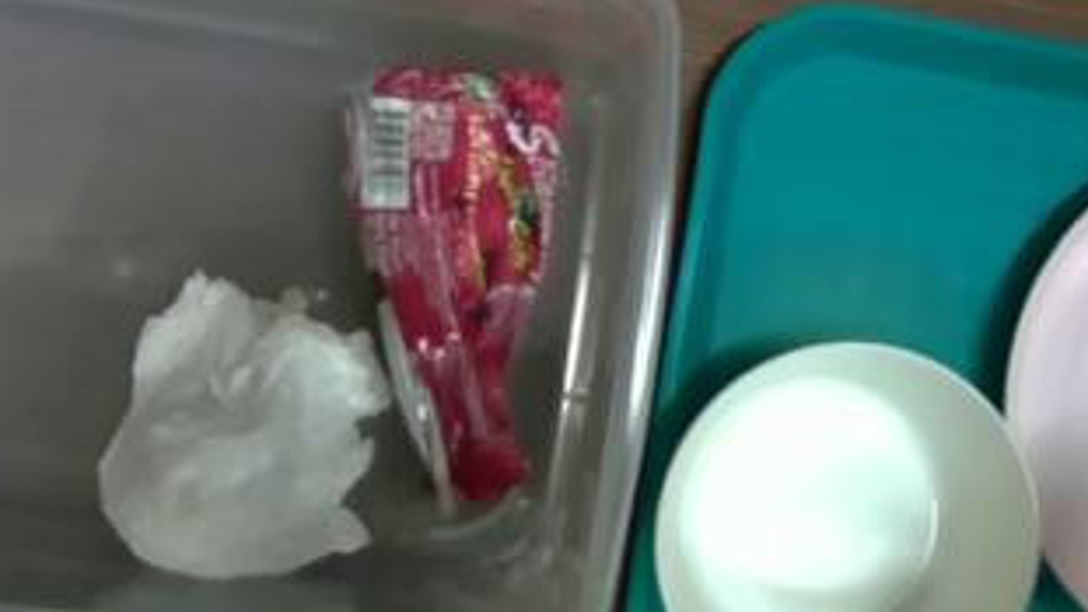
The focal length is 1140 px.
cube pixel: Not visible.
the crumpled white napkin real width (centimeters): 7
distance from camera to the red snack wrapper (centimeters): 36
